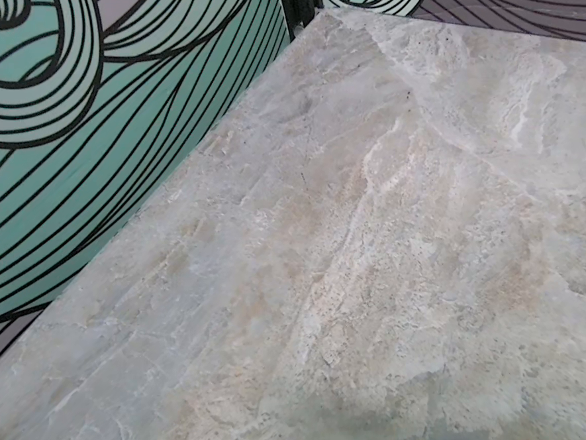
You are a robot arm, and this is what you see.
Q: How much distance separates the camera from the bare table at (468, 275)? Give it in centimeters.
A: 21.2 cm
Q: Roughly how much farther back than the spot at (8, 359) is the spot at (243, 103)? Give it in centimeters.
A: 11.0 cm
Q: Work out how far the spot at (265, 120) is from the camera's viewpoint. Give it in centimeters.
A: 33.7 cm
